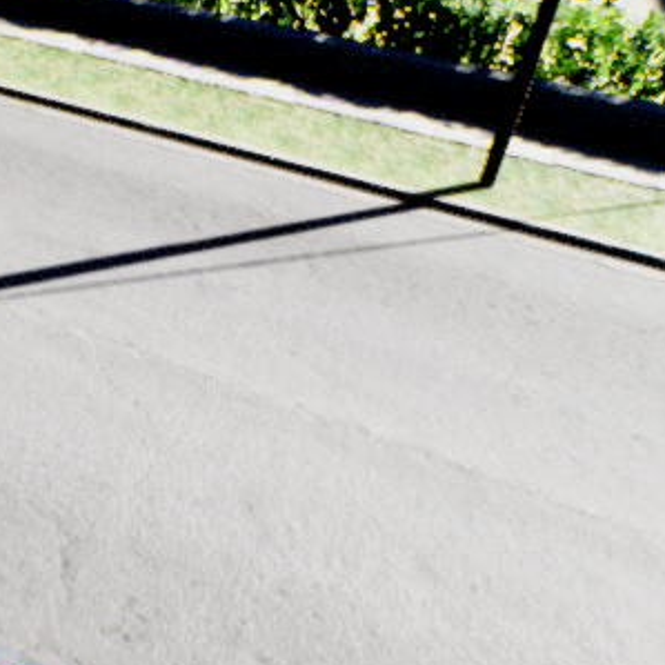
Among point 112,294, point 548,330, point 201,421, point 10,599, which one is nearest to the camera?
point 10,599

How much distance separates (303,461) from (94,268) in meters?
3.11

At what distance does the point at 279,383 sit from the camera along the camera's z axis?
630 centimetres

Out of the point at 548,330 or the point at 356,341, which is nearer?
the point at 356,341

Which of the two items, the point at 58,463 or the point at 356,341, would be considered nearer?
the point at 58,463

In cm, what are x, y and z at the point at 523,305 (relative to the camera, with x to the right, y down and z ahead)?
(195, -32, 808)

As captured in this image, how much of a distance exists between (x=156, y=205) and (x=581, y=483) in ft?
17.4

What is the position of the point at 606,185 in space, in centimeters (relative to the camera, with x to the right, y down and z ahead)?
(372, -211, 1076)

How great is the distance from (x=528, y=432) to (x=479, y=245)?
10.2ft

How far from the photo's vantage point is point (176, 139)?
9.86 m

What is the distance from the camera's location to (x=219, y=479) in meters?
5.35

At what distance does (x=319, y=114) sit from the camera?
36.7 feet

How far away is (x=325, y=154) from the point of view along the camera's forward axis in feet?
32.9

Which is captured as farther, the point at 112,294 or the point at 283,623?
the point at 112,294

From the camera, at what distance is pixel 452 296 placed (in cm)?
795

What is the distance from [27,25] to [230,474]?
11137 mm

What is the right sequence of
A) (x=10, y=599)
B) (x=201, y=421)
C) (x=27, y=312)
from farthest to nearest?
1. (x=27, y=312)
2. (x=201, y=421)
3. (x=10, y=599)

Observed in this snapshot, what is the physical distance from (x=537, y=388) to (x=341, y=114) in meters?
6.14

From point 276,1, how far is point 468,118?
3.95 meters

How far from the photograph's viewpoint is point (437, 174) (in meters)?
10.1

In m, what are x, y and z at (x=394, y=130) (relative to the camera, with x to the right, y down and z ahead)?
(0.89, -3.16, 11.17)

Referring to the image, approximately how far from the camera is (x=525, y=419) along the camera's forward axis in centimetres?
663

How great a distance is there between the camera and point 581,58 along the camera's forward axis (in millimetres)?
11923
